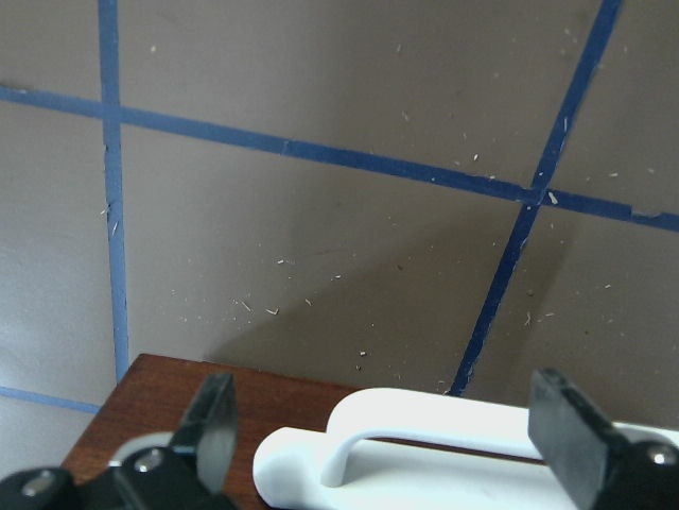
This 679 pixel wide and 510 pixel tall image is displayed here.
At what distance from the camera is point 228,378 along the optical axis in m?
0.14

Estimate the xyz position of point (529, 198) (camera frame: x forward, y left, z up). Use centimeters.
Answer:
(27.7, -10.1, 3.1)

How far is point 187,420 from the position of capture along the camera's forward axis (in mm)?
115

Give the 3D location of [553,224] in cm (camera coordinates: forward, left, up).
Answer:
(28.3, -11.7, 1.6)

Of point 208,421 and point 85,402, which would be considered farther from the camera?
point 85,402

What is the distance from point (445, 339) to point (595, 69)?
17.9 cm

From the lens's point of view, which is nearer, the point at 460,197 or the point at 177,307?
the point at 460,197

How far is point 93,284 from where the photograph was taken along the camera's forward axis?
1.079 ft

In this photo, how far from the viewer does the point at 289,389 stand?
33.6cm

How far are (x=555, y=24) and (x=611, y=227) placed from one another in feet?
0.38

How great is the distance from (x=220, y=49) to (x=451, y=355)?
0.764ft

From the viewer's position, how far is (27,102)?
0.898ft

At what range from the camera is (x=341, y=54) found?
249mm

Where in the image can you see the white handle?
(425, 425)

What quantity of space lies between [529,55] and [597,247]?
117 millimetres

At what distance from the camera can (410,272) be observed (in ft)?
1.00

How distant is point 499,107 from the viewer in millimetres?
256

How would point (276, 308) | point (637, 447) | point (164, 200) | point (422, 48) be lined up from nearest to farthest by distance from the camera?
point (637, 447) < point (422, 48) < point (164, 200) < point (276, 308)
